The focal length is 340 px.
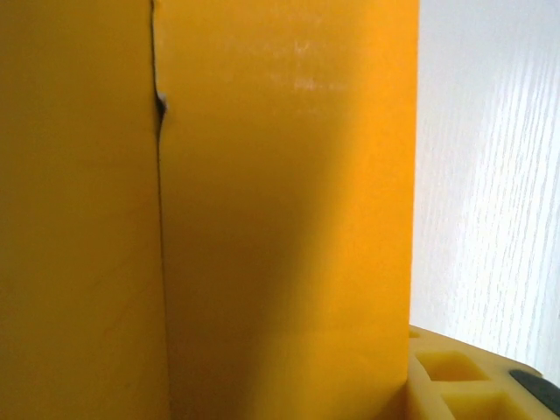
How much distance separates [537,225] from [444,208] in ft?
0.154

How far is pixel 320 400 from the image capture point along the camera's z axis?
6.0cm

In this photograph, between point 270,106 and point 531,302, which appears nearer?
point 270,106

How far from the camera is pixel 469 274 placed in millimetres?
183

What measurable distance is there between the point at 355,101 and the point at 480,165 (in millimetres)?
163

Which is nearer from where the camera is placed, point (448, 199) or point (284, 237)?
point (284, 237)

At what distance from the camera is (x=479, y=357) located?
6.7 centimetres

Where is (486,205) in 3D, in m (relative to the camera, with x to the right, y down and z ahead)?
(0.112, -0.003, 0.183)

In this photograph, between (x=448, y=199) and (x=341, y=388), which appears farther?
(x=448, y=199)

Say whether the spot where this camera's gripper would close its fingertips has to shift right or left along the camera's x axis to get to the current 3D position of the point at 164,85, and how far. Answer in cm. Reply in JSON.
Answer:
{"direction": "left", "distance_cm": 1.9}

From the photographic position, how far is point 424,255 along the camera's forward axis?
18.7 centimetres

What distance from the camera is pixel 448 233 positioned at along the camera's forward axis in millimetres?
186

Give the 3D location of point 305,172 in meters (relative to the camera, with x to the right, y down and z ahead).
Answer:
(0.005, -0.006, 0.055)

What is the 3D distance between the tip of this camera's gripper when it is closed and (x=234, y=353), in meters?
0.038

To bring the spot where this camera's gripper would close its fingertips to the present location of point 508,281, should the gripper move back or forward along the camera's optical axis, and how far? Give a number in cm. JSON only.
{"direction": "forward", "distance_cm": 8.7}

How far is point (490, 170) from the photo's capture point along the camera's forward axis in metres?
0.183

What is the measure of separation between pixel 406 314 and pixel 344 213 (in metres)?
0.022

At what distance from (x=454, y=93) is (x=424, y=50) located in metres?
0.030

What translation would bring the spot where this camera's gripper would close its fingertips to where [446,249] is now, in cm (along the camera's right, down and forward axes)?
(9.0, -1.3, 9.2)

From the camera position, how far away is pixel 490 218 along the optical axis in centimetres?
18.2

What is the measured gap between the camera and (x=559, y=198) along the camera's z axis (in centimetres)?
17.8

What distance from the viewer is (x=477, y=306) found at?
18.2 centimetres

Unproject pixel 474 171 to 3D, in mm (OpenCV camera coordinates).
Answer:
(107, -21, 185)

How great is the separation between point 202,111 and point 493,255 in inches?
7.26
